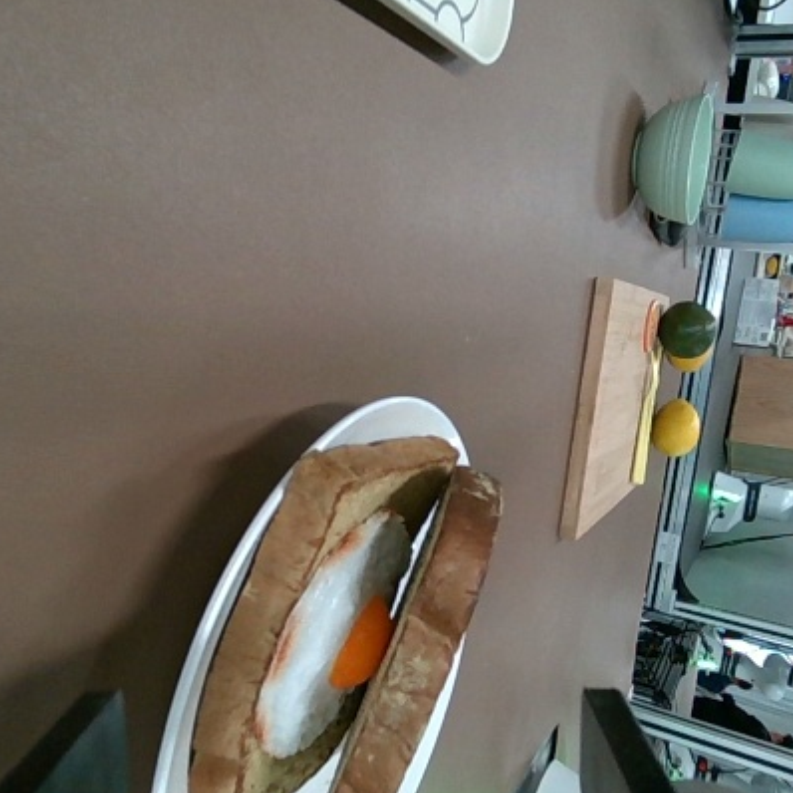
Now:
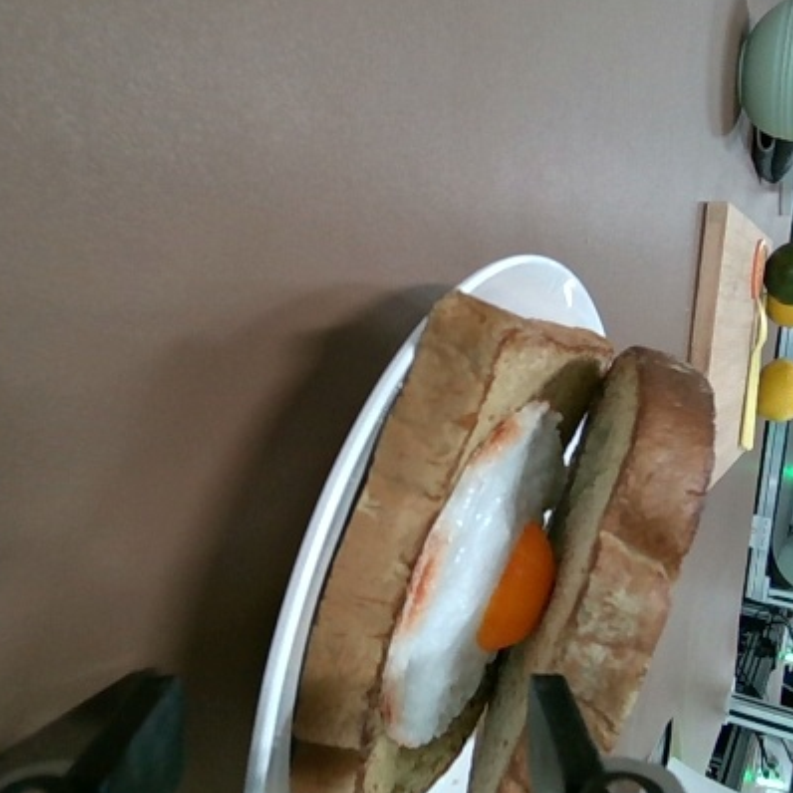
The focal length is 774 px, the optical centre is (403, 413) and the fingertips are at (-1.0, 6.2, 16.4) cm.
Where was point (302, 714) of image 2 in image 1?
[199, 734]
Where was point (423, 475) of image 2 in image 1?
[287, 575]
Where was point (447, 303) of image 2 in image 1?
[306, 462]
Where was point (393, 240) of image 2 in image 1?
[288, 379]
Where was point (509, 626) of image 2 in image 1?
[352, 672]
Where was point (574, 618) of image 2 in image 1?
[387, 674]
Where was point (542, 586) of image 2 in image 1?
[380, 644]
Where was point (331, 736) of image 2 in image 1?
[219, 750]
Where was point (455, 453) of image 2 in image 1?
[308, 562]
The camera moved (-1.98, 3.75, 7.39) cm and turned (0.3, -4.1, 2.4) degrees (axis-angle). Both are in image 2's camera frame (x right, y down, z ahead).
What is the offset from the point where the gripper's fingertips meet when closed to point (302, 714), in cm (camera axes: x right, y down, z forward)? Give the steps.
Same point in image 1: (199, 734)
Lens distortion: small
Without the rotation = (199, 734) rotated by (-0.3, 4.1, -2.4) degrees = (270, 741)
Disparity in x = 270 - 302 = -32 px
Pixels from centre = 270 - 403 = -133 px
Depth = (focal length × move right - pixels from centre × move ahead) / disparity = (774 × (-1.98) - (-133) × 7.39) / (-32) = (-1532.52 - (-982.87)) / (-32) = -549.65 / (-32) = 17.2 cm
Right of the camera = (x - centre x) × depth / focal length = (302 - 403) × 17.2 / 774 = -2.2 cm
Down from the camera = (y - centre y) × depth / focal length = (714 - 413) × 17.2 / 774 = 6.7 cm
Offset = (right, down, depth) - fingertips = (-2.2, 6.7, 17.2) - (-1.0, 6.2, 16.4) = (-1.2, 0.5, 0.8) cm
Between the fingers? maybe
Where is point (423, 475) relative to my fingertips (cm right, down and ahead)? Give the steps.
Same point in image 1: (287, 575)
Lens distortion: small
Without the rotation = (287, 575) rotated by (-0.3, 4.1, -2.4) degrees = (350, 581)
Disparity in y = 581 - 475 = 106 px
Pixels from centre = 581 - 413 = 168 px
Depth = (focal length × move down - pixels from centre × move ahead) / disparity = (774 × 3.75 - 168 × 7.39) / 106 = (2902.5 - 1241.52) / 106 = 1660.98 / 106 = 15.7 cm
Right of the camera = (x - centre x) × depth / focal length = (423 - 403) × 15.7 / 774 = 0.4 cm
Down from the camera = (y - centre y) × depth / focal length = (475 - 413) × 15.7 / 774 = 1.3 cm
Offset = (right, down, depth) - fingertips = (0.4, 1.3, 15.7) - (-1.0, 6.2, 16.4) = (1.4, -4.9, -0.7) cm
Between the fingers? no
